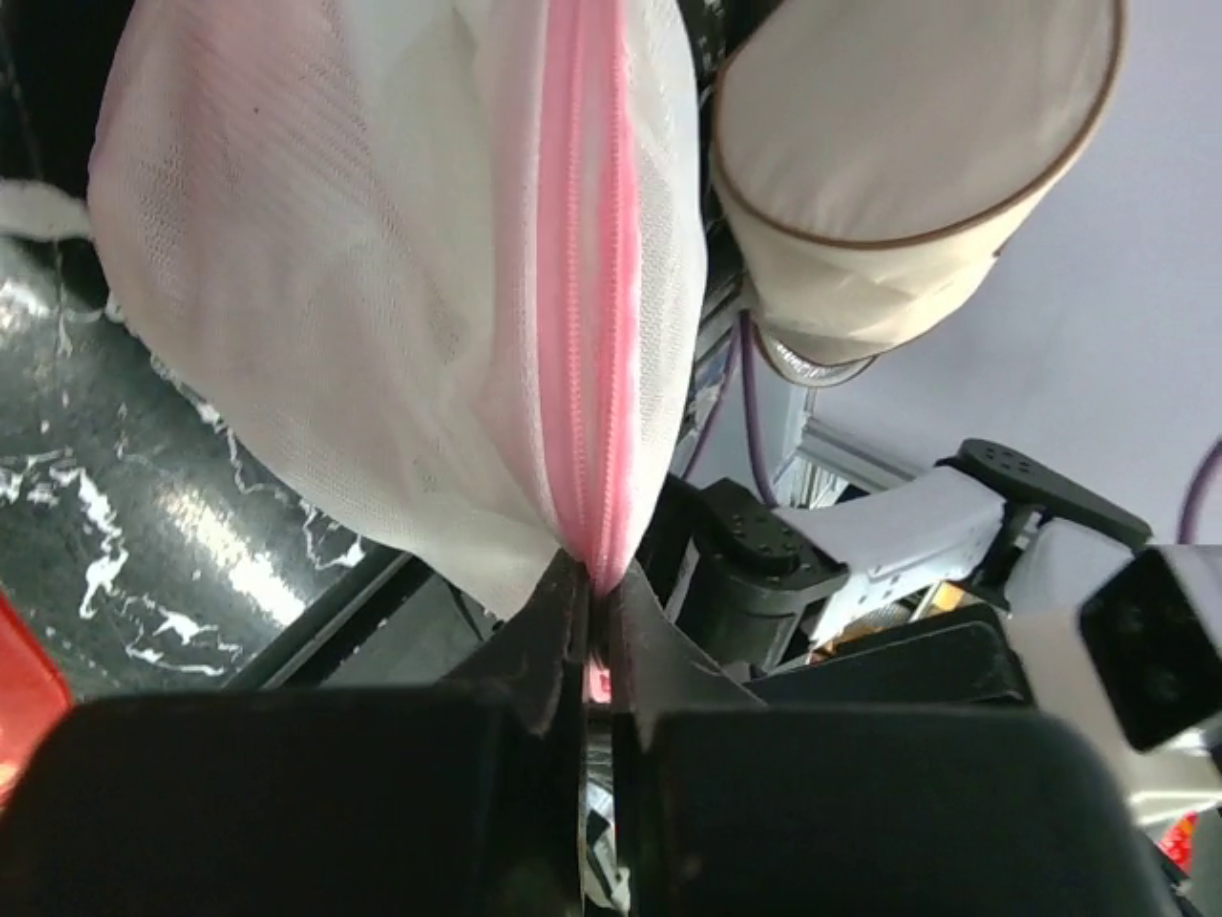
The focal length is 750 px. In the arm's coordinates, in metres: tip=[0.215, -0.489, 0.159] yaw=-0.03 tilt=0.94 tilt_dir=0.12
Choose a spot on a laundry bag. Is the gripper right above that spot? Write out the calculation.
Laundry bag: at (892, 134)
Going straight down, the gripper lands at: (207, 326)
Offset right in the image ≈ 0.243 m
Offset up in the image ≈ 0.012 m
Image right, in the arm's axes = (cos(yaw), sin(yaw)) = (cos(-0.03), sin(-0.03)) = (1.000, -0.030)
Image up, in the arm's axes = (-sin(yaw), cos(yaw)) = (0.030, 1.000)
Move = offset right × image right + offset up × image up = 0.243 × (1.000, -0.030) + 0.012 × (0.030, 1.000) = (0.243, 0.005) m
Goal = tip + move = (0.215, -0.489) + (0.243, 0.005) = (0.458, -0.484) m
Length of the move = √(0.243² + 0.005²) = 0.243 m
Lined up (within 0.02 m)? 0.243 ≥ 0.02, so no
